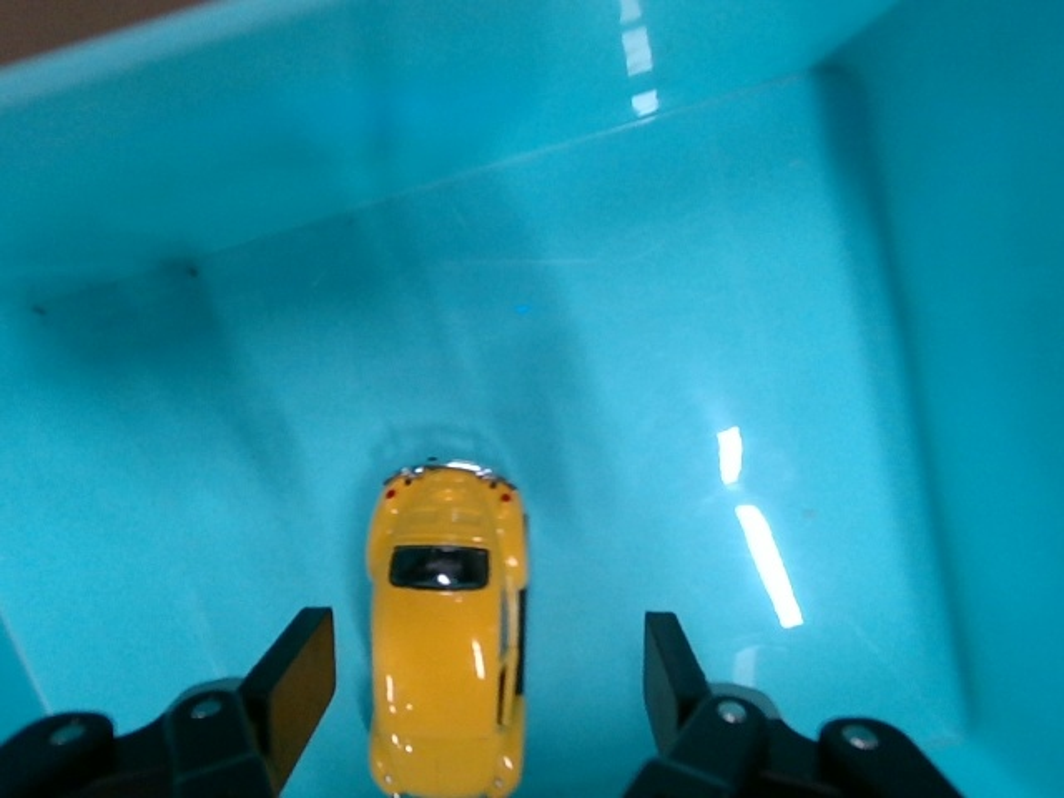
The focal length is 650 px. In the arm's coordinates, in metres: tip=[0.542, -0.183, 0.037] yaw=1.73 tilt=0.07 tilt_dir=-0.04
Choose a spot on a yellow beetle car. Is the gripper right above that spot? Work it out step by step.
Yellow beetle car: pixel (448, 649)
Spot straight below the gripper: (498, 601)
Error right in the picture ≈ -0.014 m
Error up in the picture ≈ -0.014 m
Picture right, in the arm's axes = (cos(yaw), sin(yaw)) = (cos(1.73), sin(1.73)) = (-0.159, 0.987)
Picture up, in the arm's axes = (-sin(yaw), cos(yaw)) = (-0.987, -0.159)
Move = error right × picture right + error up × picture up = -0.014 × (-0.159, 0.987) + (-0.014) × (-0.987, -0.159) = (0.016, -0.012) m
Goal = tip + move = (0.542, -0.183) + (0.016, -0.012) = (0.558, -0.195) m
Distance to move = √(0.016² + (-0.012)²) = 0.02000 m
Lined up (within 0.02 m)? 0.02000 ≥ 0.02, so no
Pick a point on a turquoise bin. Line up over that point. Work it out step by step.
Turquoise bin: pixel (798, 333)
Spot straight below the gripper: (498, 601)
Error right in the picture ≈ 0.091 m
Error up in the picture ≈ 0.073 m
Picture right, in the arm's axes = (cos(yaw), sin(yaw)) = (cos(1.73), sin(1.73)) = (-0.159, 0.987)
Picture up, in the arm's axes = (-sin(yaw), cos(yaw)) = (-0.987, -0.159)
Move = error right × picture right + error up × picture up = 0.091 × (-0.159, 0.987) + 0.073 × (-0.987, -0.159) = (-0.087, 0.078) m
Goal = tip + move = (0.542, -0.183) + (-0.087, 0.078) = (0.455, -0.105) m
Distance to move = √((-0.087)² + 0.078²) = 0.117 m
Already lined up (within 0.02 m)? 0.117 ≥ 0.02, so no
